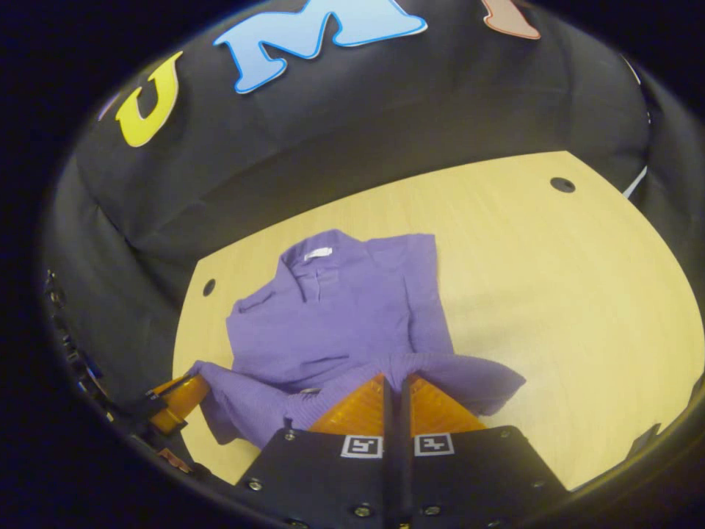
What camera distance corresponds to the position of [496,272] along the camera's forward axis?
0.900 feet

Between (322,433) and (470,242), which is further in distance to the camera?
(470,242)

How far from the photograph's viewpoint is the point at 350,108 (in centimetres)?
35.0

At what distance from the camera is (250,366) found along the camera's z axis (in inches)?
11.80

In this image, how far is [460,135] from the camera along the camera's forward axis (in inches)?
15.13

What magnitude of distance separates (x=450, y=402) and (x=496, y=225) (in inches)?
13.03

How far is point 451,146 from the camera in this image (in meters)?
0.411

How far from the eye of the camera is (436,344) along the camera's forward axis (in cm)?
23.9

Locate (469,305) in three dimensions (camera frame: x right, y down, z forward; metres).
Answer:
(0.145, 0.058, 0.265)

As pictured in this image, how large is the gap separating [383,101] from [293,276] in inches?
15.67

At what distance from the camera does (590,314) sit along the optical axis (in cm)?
17.2

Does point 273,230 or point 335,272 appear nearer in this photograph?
point 335,272

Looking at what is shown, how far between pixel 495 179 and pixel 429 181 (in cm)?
14.3

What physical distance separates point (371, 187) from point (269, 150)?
0.253 metres

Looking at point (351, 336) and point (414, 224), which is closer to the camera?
point (351, 336)

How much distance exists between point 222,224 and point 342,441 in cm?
68.2

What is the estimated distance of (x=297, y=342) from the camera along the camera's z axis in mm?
314

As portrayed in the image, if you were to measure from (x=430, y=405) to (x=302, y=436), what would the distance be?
64 mm

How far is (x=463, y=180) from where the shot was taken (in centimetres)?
42.4

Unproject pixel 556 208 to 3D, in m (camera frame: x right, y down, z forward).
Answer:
(0.345, -0.117, 0.285)

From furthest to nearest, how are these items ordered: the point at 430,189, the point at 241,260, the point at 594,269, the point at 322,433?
the point at 241,260 > the point at 430,189 > the point at 594,269 > the point at 322,433

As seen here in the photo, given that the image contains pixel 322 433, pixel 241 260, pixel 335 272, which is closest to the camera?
pixel 322 433

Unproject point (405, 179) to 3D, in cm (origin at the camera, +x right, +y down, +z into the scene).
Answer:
(11.4, -22.0, 49.5)
